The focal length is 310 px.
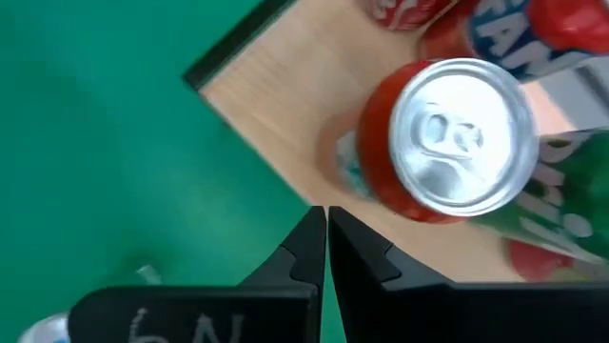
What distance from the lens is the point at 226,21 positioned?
35.8 cm

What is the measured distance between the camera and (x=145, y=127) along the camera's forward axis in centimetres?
34.8

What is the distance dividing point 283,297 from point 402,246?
21.6 centimetres

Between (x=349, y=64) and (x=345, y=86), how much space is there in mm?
16

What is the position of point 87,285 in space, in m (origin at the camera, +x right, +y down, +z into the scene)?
(-0.240, 0.129, 0.341)

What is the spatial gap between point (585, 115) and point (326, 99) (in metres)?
0.214

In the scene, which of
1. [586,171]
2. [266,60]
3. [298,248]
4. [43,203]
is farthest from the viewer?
[43,203]

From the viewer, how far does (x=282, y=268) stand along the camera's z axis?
0.211 ft

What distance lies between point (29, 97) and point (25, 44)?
57 millimetres

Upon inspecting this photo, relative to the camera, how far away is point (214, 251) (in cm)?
35.9

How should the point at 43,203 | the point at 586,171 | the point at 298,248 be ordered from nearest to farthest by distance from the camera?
1. the point at 298,248
2. the point at 586,171
3. the point at 43,203

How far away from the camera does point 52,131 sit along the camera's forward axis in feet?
1.100

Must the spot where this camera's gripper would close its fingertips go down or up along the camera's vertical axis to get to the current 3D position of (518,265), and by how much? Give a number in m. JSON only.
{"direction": "down", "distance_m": 0.053}

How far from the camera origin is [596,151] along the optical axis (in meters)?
0.130

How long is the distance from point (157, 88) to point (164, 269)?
8.10 inches

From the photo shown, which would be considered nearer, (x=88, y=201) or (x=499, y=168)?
(x=499, y=168)

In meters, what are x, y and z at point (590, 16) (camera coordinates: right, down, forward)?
(0.112, -0.059, 0.120)

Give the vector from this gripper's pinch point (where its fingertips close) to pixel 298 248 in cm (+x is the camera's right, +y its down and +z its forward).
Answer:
(-1.2, 0.0, -3.6)

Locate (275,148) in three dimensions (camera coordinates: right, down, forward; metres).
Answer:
(-0.019, -0.015, 0.219)

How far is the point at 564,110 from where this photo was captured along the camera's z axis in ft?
0.804

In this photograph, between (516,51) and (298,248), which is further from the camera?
(516,51)

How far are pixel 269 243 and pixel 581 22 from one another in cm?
32.2

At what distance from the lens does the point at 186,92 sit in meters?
0.354

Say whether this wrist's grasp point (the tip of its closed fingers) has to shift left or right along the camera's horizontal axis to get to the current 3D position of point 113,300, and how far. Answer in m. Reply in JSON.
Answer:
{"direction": "left", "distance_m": 0.031}

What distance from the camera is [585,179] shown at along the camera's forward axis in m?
0.128

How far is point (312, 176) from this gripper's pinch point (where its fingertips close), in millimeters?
114

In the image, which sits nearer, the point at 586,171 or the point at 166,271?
the point at 586,171
